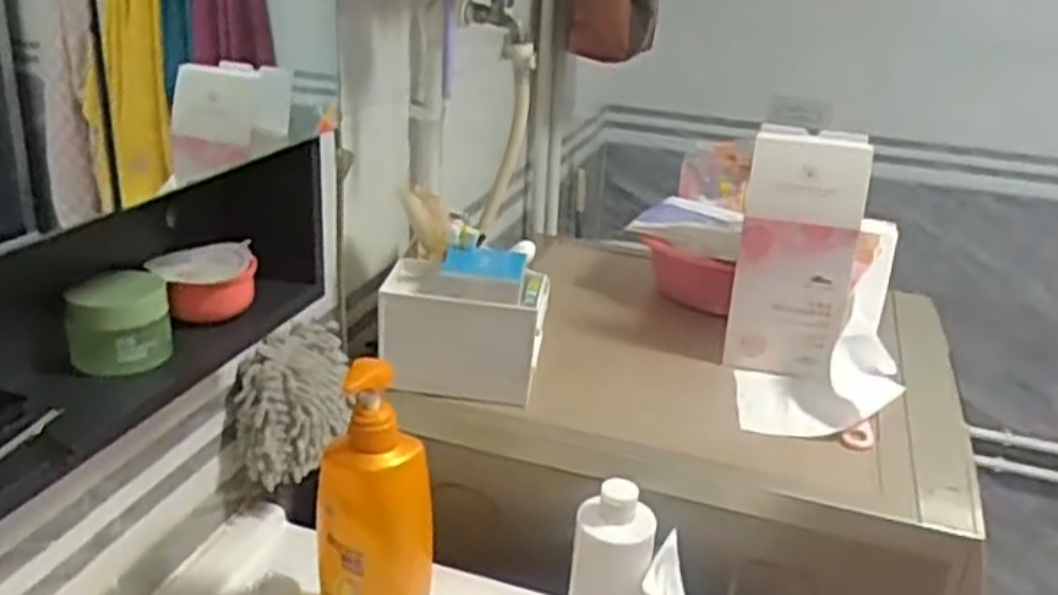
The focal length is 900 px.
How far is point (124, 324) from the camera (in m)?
0.578
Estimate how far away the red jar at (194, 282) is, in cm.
66.7
